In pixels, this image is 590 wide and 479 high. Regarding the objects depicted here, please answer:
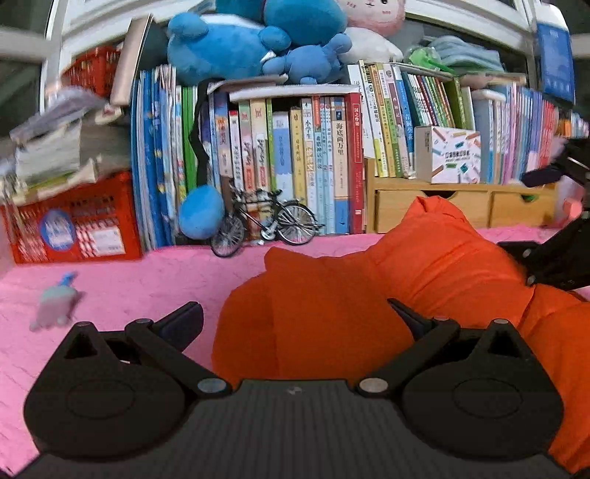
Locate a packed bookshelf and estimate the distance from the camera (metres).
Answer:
(313, 147), 0.412 metres

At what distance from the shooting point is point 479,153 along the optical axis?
38.5 centimetres

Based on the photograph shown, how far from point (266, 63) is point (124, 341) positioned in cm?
42.6

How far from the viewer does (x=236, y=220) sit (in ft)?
1.27

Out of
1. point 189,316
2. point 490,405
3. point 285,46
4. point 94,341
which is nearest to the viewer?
point 490,405

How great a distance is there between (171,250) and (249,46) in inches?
13.12

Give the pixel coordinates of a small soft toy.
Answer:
(55, 306)

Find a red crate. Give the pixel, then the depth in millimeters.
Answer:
(74, 224), 354 millimeters

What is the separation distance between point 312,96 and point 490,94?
0.34m

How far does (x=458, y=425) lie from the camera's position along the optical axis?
40 mm

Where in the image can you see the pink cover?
(147, 279)

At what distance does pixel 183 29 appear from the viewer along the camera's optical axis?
283 mm

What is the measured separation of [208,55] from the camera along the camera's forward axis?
1.075 ft

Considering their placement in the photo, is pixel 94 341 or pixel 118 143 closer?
pixel 94 341

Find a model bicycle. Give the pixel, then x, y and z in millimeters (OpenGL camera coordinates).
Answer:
[266,224], at (-43, 20, -417)

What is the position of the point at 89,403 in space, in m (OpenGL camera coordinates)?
(-0.048, -0.039, -0.042)

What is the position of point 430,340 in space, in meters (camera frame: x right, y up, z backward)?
(0.045, -0.033, -0.078)

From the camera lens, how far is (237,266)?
1.140 feet

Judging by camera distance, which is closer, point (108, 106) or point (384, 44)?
point (108, 106)

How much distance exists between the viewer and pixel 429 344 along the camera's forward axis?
7.5 cm

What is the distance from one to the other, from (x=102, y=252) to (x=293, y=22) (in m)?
0.48

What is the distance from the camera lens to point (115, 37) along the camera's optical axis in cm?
42.2

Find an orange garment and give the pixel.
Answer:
[368,294]
